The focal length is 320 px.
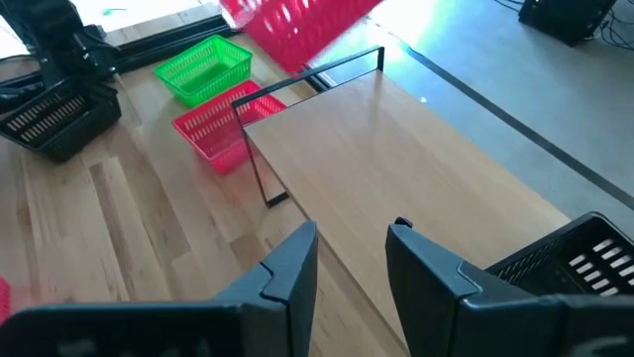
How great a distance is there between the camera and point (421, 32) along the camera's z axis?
97.63 inches

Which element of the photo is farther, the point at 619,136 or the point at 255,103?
the point at 619,136

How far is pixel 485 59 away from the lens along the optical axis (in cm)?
225.1

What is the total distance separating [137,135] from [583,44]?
119.54 inches

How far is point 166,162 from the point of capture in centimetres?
52.9

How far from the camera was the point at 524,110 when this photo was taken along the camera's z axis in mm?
1942

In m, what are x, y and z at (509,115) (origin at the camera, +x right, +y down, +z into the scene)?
(1.123, -0.385, 1.916)

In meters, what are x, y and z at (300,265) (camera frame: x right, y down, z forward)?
(-0.005, 0.019, 0.072)

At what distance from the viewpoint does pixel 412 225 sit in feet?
0.952

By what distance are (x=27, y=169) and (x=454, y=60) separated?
2374mm

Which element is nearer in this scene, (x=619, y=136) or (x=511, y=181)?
(x=511, y=181)

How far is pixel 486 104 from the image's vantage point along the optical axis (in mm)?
1976

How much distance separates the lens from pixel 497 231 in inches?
11.26

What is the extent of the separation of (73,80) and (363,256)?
24.91 inches

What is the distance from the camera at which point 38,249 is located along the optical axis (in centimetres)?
43.5

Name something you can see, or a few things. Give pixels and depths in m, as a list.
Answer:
- black basket (594,263): 0.236 m

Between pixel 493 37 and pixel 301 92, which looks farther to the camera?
pixel 493 37

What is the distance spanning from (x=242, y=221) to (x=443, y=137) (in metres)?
0.292
